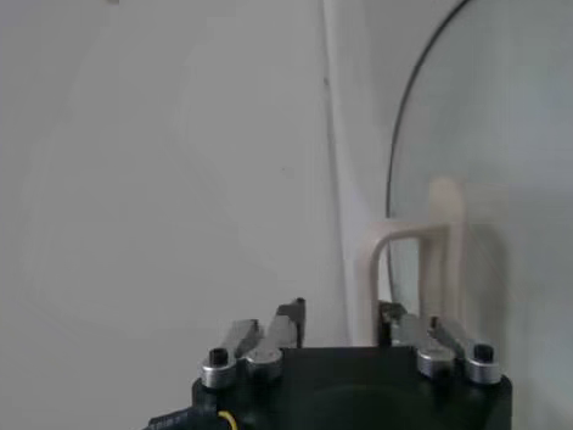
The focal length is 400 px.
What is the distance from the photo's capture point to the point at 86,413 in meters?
0.56

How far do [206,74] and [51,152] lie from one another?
21.0 centimetres

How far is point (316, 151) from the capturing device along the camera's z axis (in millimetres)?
533

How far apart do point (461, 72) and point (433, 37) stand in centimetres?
3.8

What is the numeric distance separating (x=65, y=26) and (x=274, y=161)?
289 millimetres

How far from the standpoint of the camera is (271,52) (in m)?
0.51

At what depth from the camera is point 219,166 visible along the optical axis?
0.53 meters

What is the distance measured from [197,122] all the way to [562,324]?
0.46 metres

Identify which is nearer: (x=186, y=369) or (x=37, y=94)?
(x=37, y=94)

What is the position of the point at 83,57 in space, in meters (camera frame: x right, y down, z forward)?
(-0.241, -0.187, 0.493)

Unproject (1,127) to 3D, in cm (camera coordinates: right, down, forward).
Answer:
(-33.7, -10.4, 49.8)

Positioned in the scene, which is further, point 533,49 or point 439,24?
point 439,24

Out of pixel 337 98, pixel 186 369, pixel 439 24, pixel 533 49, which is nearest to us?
pixel 533 49

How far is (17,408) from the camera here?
0.56 metres

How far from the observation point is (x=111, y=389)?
561 mm

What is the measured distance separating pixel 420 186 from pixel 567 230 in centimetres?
13.1

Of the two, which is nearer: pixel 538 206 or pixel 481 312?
pixel 538 206

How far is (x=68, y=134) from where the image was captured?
505 millimetres

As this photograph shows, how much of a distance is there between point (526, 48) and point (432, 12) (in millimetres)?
90

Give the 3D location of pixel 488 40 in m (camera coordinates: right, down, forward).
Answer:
(0.096, -0.083, 0.182)

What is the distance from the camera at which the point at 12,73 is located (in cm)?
49.0

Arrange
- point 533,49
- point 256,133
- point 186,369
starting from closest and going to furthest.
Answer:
point 533,49 → point 256,133 → point 186,369

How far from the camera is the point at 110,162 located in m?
0.52
